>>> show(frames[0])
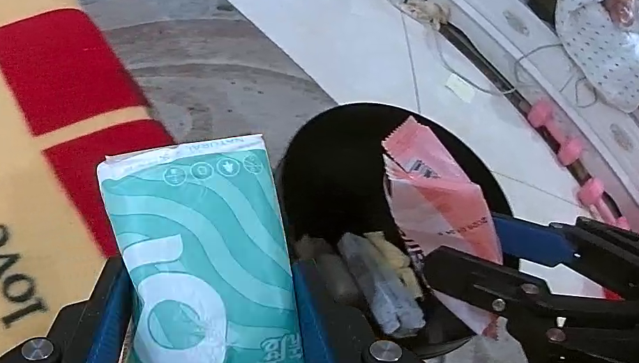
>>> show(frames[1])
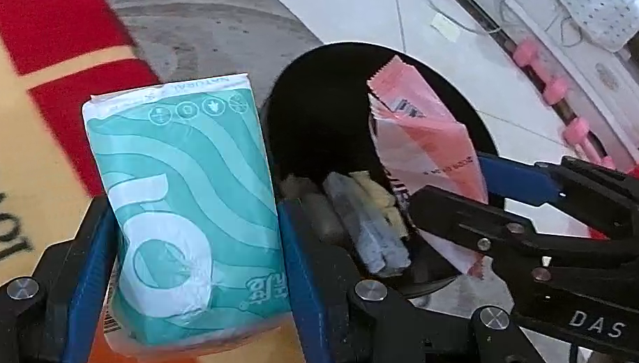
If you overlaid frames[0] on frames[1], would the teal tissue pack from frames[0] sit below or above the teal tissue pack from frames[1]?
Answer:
below
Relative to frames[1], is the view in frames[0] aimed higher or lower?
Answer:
higher
